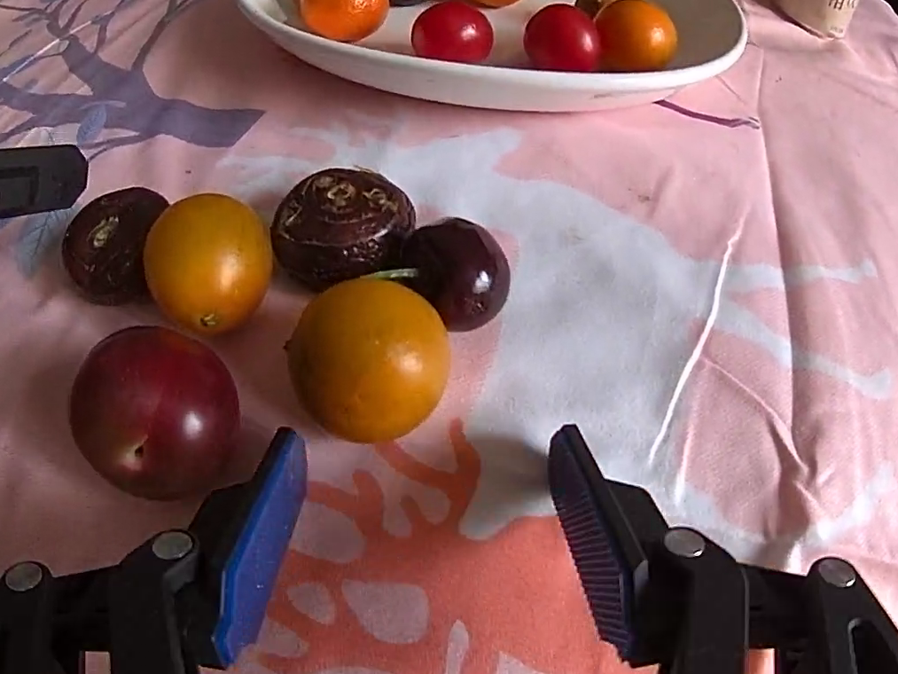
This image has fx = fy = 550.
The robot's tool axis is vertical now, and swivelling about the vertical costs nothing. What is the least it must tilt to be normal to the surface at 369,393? roughly 46°
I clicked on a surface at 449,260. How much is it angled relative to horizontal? roughly 10°
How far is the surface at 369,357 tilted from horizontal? roughly 25°
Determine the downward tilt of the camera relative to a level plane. roughly 59°
